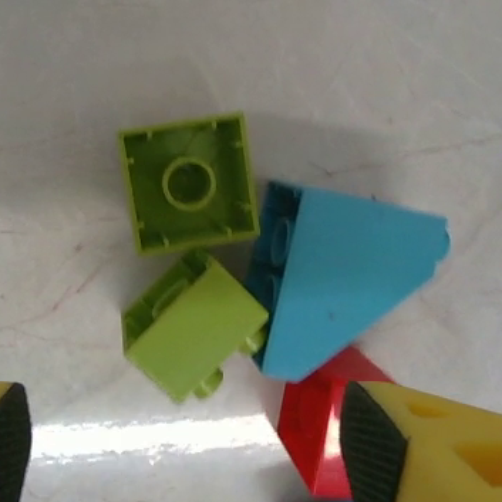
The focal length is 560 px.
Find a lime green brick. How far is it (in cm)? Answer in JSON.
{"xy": [187, 174], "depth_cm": 14.1}
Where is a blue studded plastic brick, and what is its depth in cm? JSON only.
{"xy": [339, 256], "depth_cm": 13.5}
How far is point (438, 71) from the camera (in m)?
0.17
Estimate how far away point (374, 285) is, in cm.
13.8
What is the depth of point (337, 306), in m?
0.14
